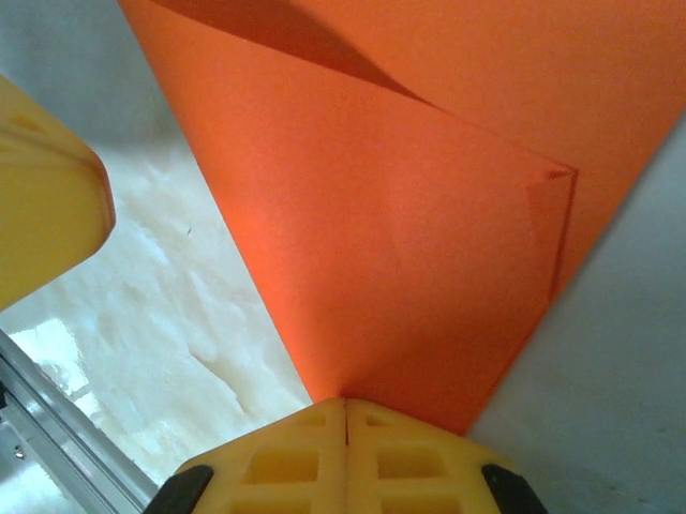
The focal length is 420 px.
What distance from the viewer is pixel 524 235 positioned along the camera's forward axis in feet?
0.198

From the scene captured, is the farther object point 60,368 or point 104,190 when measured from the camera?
point 60,368

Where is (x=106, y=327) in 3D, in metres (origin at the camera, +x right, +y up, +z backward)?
(-0.085, -0.023, -0.150)

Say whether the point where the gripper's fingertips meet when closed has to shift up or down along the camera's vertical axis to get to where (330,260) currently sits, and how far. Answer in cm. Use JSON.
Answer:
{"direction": "up", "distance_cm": 3.5}

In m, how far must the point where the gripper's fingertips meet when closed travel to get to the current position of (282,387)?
0.019

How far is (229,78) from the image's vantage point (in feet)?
0.271

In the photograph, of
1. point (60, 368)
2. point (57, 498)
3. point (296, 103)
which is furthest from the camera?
point (57, 498)

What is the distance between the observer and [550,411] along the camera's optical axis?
2.66 inches

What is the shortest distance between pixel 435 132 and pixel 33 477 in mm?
342

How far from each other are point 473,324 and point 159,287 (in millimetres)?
92

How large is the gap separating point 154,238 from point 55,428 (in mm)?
180

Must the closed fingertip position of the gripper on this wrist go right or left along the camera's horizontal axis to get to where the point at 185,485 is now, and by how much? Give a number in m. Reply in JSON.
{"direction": "left", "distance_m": 0.023}

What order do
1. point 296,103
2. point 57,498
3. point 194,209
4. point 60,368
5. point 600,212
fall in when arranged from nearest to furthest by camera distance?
point 600,212
point 296,103
point 194,209
point 60,368
point 57,498

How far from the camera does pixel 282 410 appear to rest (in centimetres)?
10.7

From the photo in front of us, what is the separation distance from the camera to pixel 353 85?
6.9 centimetres

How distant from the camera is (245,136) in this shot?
0.278 ft

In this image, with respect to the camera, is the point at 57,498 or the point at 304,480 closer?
the point at 304,480

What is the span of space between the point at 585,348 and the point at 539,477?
0.027 metres

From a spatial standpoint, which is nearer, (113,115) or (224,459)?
(224,459)

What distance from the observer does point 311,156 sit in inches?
3.04

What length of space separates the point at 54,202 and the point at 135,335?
8.6 centimetres

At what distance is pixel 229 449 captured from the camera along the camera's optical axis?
6.9 centimetres

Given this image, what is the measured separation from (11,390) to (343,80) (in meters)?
0.294

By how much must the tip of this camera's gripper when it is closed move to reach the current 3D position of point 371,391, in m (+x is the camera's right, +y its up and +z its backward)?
(0.005, 0.009, 0.007)

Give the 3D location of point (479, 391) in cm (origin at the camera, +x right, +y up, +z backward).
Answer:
(2.4, -2.3, -7.3)

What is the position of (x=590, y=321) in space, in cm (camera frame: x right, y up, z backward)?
(3.5, -0.9, -6.0)

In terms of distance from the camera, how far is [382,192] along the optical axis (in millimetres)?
71
